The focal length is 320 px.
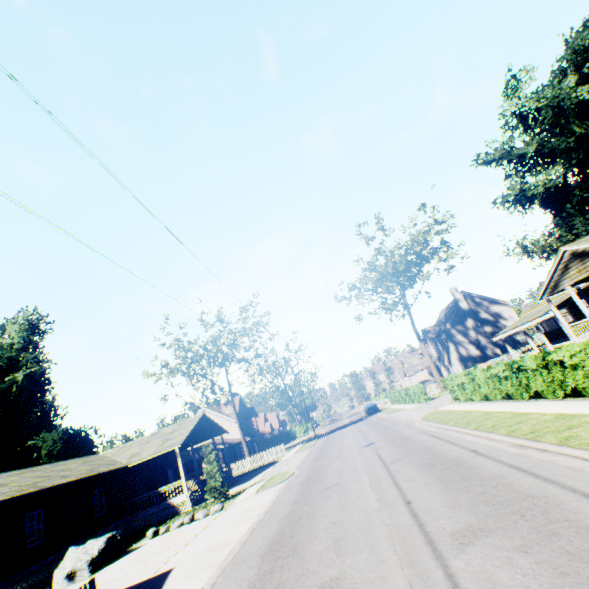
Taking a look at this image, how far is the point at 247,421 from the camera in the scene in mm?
60839

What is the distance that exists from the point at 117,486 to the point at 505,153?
65.2 meters

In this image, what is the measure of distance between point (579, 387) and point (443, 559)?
891cm

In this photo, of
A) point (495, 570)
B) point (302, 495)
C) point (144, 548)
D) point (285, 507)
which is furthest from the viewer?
point (144, 548)

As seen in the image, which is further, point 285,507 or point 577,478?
point 285,507

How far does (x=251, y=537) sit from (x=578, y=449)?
9.53 metres

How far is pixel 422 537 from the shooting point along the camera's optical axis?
20.2 ft

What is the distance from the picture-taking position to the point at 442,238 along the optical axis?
4403 centimetres

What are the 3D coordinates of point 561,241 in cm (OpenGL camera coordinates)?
(4097, 811, -4899)

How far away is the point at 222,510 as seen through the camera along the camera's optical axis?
1770 cm

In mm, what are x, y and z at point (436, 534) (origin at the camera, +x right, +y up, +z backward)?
(2684, -4537, -6062)

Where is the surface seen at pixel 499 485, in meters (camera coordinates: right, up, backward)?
(4.53, -4.22, -7.09)

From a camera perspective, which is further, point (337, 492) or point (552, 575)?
point (337, 492)

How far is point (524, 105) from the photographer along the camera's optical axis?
160 feet

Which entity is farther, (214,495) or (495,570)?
(214,495)

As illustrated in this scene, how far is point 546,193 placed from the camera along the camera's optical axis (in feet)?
158

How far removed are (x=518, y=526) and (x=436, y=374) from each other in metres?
35.5

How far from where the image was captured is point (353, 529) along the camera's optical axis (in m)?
7.82

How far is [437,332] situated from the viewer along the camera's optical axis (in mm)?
49739

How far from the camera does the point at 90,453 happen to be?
215 feet

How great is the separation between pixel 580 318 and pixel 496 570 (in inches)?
1315

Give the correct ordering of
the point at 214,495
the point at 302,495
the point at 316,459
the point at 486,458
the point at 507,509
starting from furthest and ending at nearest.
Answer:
the point at 316,459 → the point at 214,495 → the point at 302,495 → the point at 486,458 → the point at 507,509

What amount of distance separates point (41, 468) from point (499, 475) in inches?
1156
